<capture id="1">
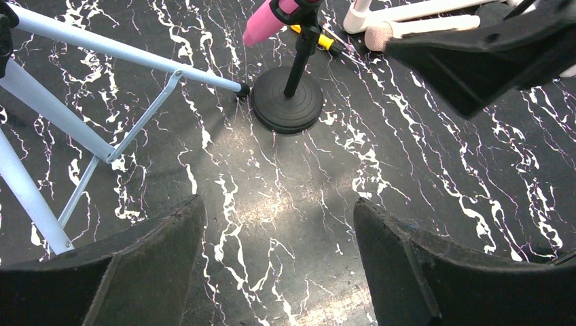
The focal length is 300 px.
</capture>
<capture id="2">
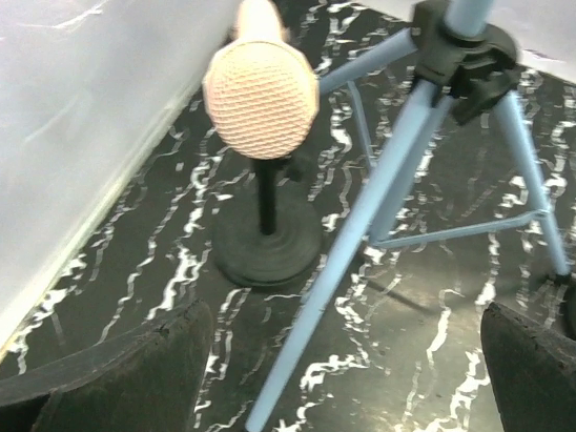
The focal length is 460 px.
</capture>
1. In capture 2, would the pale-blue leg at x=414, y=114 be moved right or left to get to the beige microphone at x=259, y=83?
Left.
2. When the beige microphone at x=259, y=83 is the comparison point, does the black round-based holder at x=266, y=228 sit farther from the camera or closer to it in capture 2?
Farther.
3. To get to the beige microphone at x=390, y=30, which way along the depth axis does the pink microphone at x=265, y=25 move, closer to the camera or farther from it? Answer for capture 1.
Farther.
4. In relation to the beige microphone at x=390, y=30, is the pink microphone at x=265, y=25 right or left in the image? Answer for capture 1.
Left.
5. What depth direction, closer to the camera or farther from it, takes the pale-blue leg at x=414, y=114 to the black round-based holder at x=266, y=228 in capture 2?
Farther.
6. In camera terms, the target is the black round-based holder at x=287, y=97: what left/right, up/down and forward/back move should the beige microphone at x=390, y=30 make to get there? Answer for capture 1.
Left by 0.171 m, down by 0.120 m, back by 0.032 m.
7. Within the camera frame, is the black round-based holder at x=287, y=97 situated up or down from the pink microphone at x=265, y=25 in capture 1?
Down.
